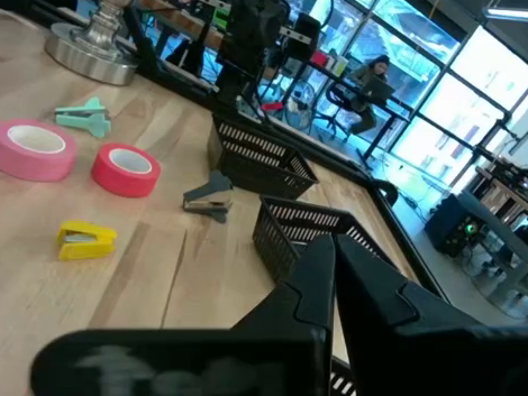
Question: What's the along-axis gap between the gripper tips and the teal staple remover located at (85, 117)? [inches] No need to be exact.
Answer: 13 in

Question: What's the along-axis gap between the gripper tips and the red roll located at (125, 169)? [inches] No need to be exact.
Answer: 10 in

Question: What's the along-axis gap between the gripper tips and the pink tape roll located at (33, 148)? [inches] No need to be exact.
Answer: 8 in

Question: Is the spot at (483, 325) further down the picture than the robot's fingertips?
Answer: yes

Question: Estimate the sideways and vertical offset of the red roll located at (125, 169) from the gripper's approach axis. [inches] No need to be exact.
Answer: 7 in left / 2 in down

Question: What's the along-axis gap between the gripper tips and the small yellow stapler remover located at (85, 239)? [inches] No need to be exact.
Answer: 6 in

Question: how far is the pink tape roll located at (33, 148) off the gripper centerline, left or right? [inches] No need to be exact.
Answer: 10 in left

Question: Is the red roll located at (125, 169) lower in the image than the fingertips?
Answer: no

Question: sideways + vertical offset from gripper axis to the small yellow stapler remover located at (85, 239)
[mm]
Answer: 174 mm left / 71 mm down

